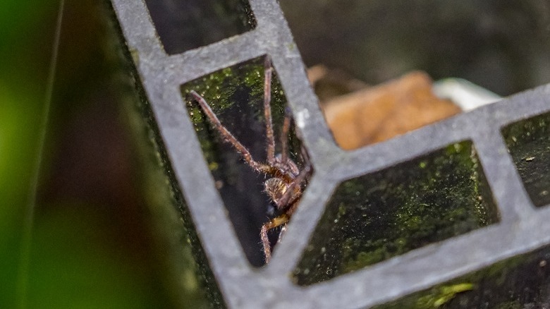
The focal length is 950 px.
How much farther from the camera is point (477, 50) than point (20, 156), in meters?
About 0.075 m
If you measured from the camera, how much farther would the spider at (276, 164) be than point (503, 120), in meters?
About 0.049 m
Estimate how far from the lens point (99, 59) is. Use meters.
About 0.241 m
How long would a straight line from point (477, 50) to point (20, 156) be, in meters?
About 0.157 m
